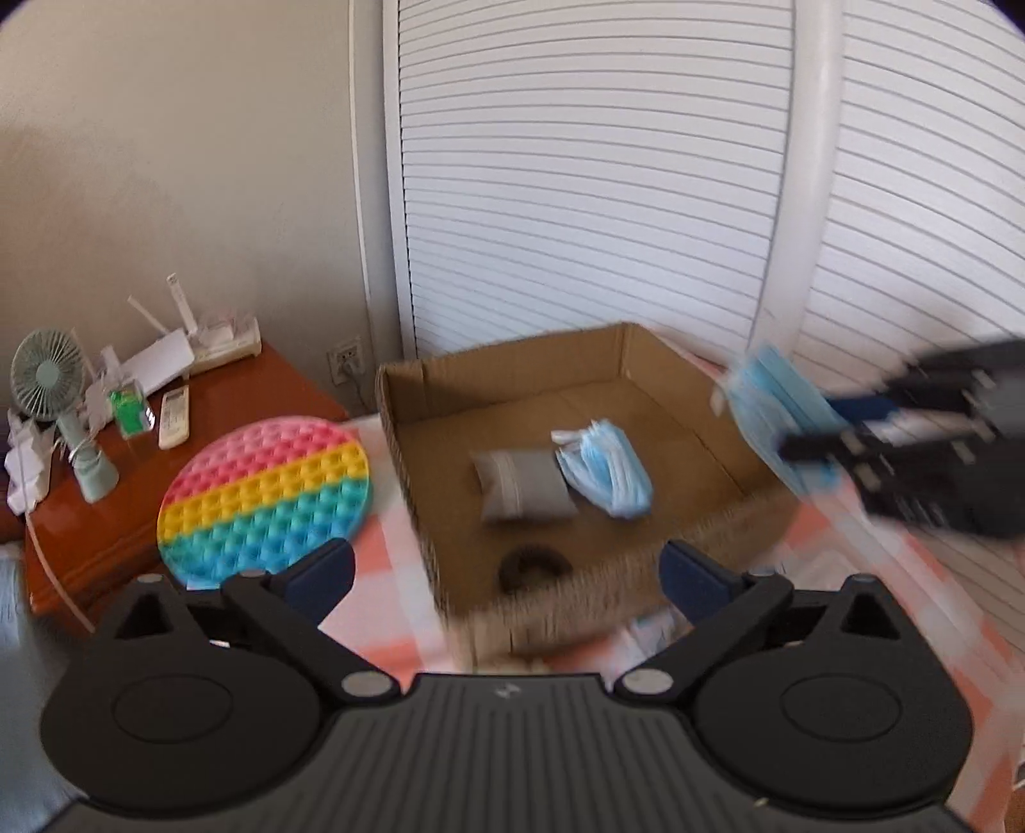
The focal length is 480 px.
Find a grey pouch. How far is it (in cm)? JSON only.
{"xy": [523, 484], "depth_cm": 32.4}
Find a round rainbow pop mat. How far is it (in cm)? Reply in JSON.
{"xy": [266, 500], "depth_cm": 34.5}
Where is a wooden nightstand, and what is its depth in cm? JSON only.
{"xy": [129, 532], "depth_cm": 38.7}
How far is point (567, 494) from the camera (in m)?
0.327
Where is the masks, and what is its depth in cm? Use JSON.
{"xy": [782, 411], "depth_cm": 21.6}
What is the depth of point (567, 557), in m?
0.299
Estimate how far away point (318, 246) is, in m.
0.843
